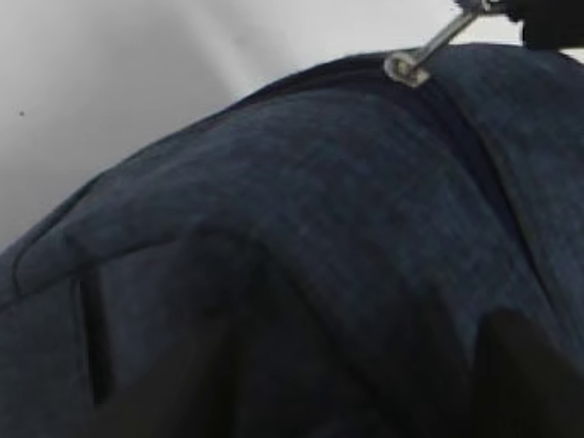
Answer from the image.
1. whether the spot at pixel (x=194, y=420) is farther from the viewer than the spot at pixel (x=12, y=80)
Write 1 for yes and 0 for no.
0
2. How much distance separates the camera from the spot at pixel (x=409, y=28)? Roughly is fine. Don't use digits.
Thirty-nine centimetres.
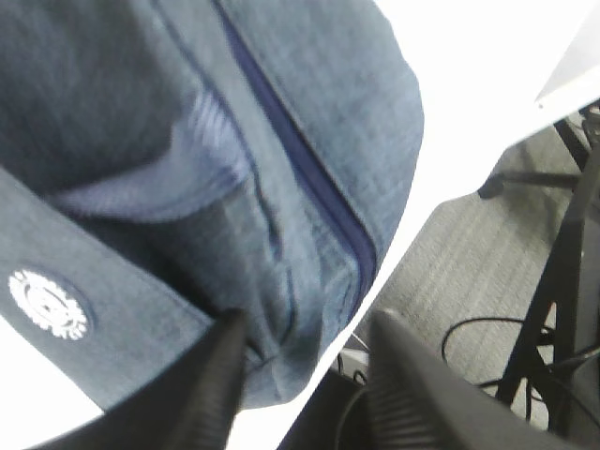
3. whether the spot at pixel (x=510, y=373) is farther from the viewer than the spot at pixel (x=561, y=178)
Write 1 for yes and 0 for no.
0
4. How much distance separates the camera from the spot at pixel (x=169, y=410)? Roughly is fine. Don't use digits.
Seven centimetres.
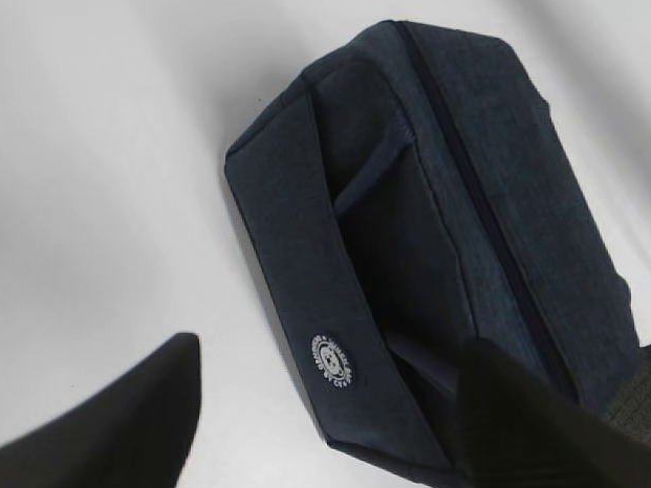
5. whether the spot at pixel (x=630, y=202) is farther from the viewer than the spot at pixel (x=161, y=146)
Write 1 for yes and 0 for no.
1
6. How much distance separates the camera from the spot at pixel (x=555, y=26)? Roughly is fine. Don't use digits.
Fifty-four centimetres.
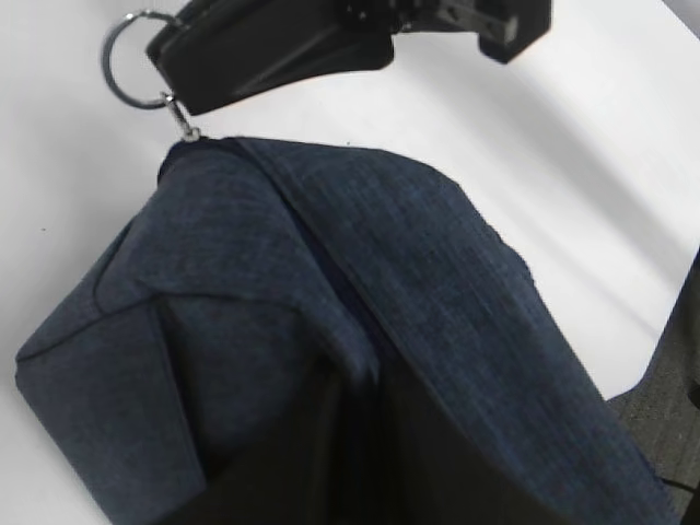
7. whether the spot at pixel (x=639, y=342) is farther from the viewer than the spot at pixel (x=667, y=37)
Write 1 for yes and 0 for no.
0
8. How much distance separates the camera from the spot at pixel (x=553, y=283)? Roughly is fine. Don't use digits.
Forty-three centimetres.
